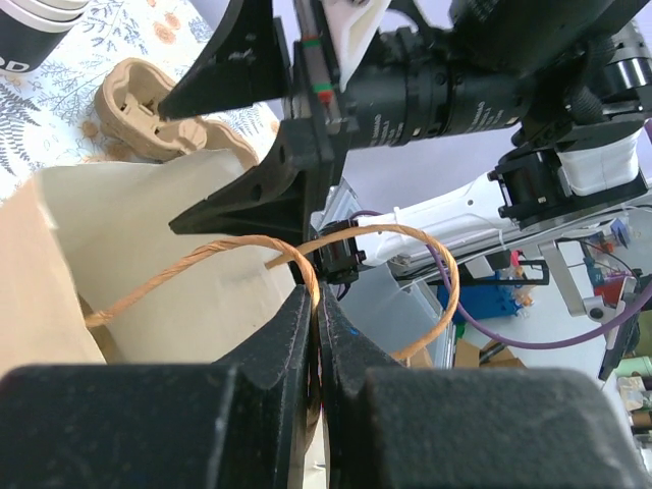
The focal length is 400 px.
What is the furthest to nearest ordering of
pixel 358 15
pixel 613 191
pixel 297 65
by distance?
pixel 613 191
pixel 297 65
pixel 358 15

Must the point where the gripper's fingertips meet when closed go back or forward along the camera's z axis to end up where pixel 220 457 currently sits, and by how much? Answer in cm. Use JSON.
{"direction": "back", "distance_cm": 11.7}

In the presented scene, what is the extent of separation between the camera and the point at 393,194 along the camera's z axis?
86.0 cm

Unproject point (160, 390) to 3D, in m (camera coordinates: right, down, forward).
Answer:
(-0.013, 0.012, 0.032)

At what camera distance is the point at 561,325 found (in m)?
2.687

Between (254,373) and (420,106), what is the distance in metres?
0.170

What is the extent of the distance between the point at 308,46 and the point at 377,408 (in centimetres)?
16.3

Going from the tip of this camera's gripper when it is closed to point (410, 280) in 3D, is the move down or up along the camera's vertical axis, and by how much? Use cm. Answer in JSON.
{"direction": "down", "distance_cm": 6.0}

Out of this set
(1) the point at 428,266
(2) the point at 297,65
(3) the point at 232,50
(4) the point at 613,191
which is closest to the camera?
(2) the point at 297,65

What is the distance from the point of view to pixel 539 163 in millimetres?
438

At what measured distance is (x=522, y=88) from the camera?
0.206 m

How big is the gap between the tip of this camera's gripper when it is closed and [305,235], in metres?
0.080

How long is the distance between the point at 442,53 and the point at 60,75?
454mm

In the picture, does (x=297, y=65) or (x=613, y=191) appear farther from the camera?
(x=613, y=191)

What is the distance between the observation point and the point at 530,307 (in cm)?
279.2

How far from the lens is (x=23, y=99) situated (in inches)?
16.40

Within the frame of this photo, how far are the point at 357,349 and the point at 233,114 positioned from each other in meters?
0.645

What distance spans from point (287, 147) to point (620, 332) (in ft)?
2.294

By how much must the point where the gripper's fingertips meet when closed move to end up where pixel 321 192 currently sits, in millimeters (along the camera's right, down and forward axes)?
(3, -43, 27)

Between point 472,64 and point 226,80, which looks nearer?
point 472,64

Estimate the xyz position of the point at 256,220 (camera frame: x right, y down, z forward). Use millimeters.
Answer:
(-34, -15, 223)

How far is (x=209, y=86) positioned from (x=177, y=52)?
44.5cm

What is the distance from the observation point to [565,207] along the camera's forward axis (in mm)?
425

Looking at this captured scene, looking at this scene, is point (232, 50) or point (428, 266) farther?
point (428, 266)

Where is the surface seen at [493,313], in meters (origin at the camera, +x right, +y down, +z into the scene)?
(1.178, 0.436, 2.669)

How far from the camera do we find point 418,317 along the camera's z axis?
94.5 cm

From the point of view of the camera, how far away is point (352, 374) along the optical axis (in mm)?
71
